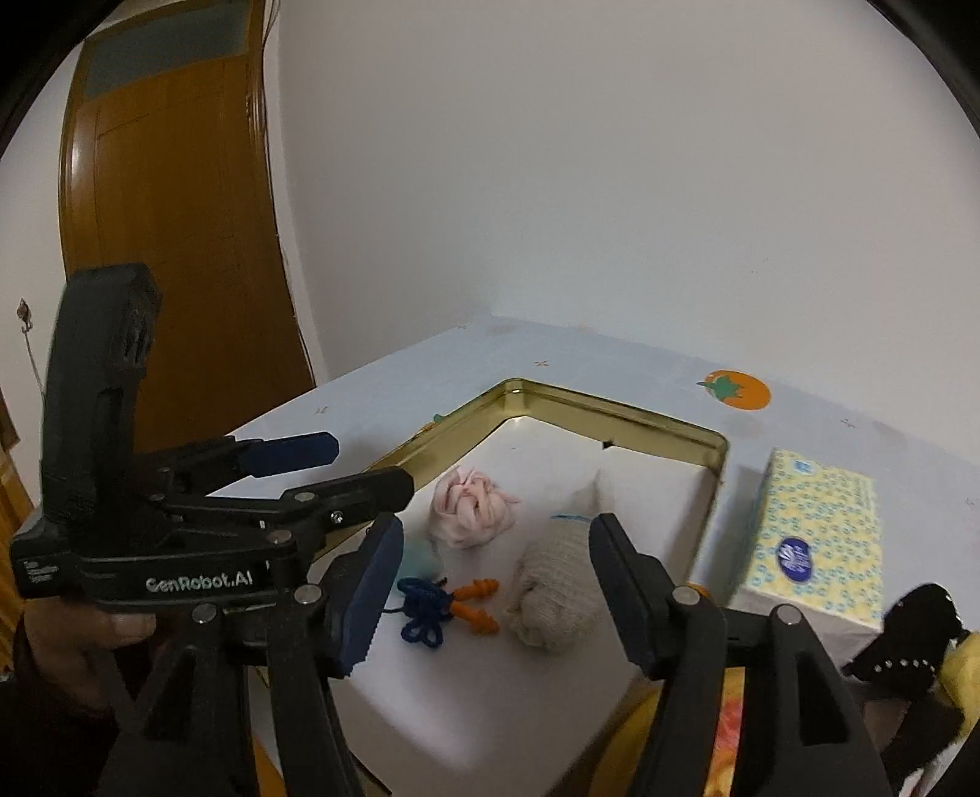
### Let's figure out how wide the pink cloth at (471, 510) is. (Unit: mm)
45 millimetres

